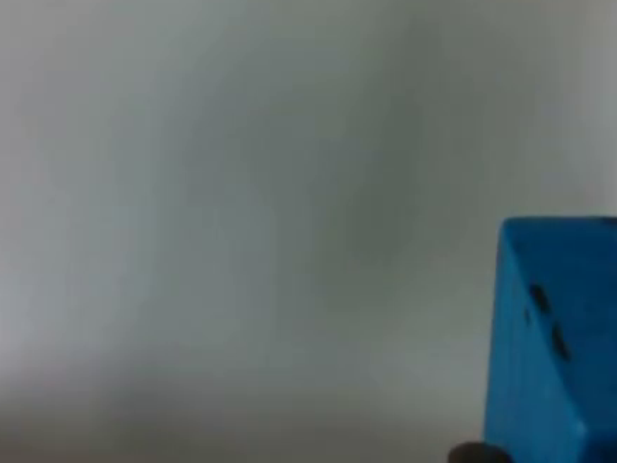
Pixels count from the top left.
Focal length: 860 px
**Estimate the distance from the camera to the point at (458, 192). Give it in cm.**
Approximately 22.6 cm.

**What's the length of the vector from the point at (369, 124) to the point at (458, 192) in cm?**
Approximately 3.0 cm.

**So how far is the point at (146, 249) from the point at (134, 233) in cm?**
Approximately 0.5 cm.

